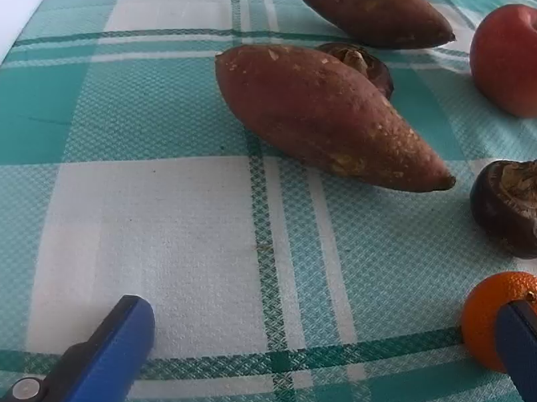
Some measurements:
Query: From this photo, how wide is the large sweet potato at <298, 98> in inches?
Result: 1.5 inches.
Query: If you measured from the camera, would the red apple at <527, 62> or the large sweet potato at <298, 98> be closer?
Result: The large sweet potato.
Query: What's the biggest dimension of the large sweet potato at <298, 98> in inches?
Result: 3.9 inches.
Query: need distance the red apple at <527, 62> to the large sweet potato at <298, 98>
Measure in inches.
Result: 4.9 inches.
